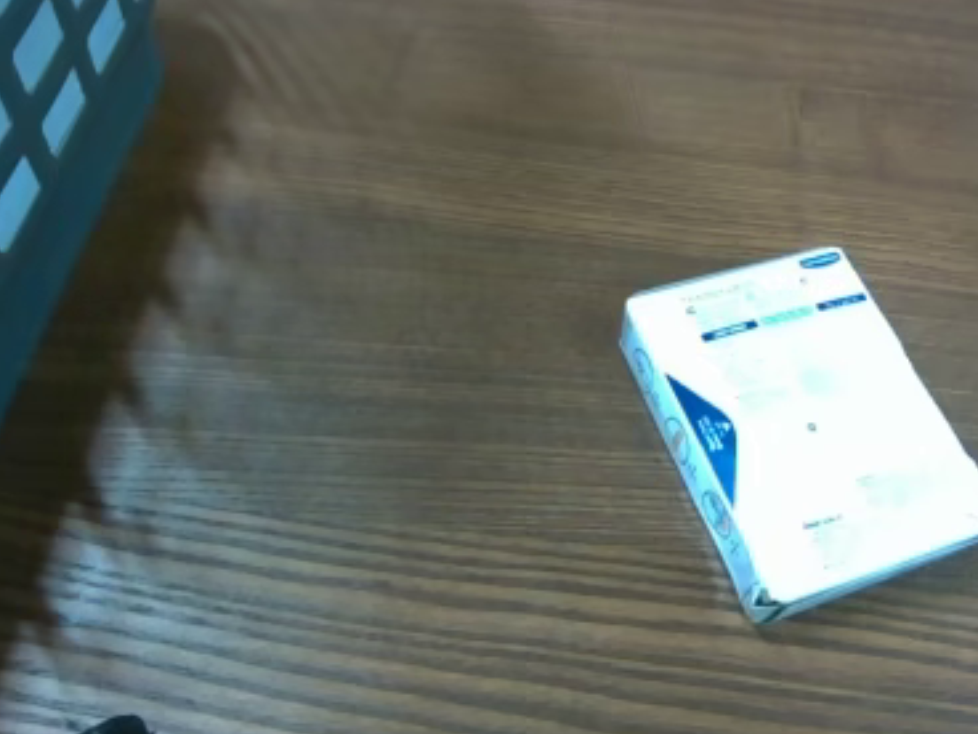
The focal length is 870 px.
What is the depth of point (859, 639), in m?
0.253
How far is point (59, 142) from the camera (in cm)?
24.6
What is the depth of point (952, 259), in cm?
32.9
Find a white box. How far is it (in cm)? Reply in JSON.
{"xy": [838, 485], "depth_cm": 24.9}
